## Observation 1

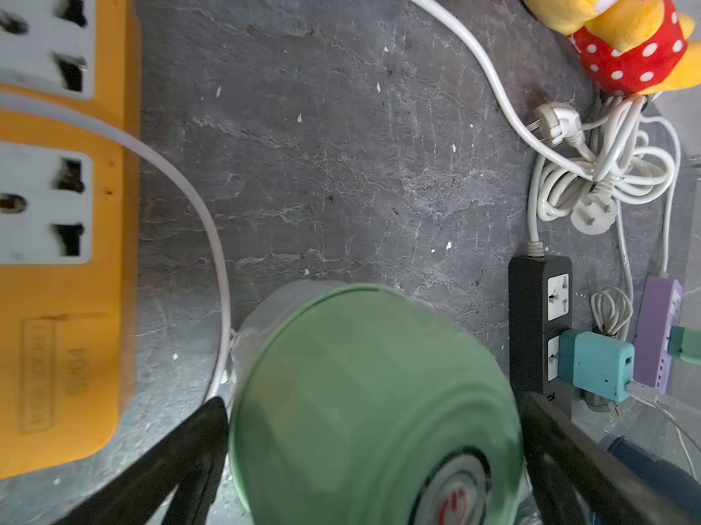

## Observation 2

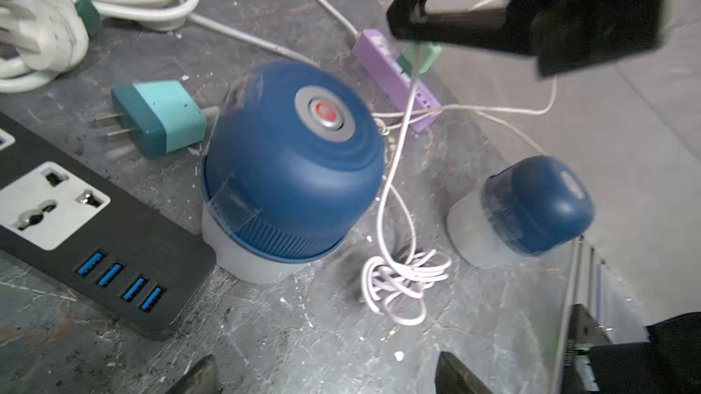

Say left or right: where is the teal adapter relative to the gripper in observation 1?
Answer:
right
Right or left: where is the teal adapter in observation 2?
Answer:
left
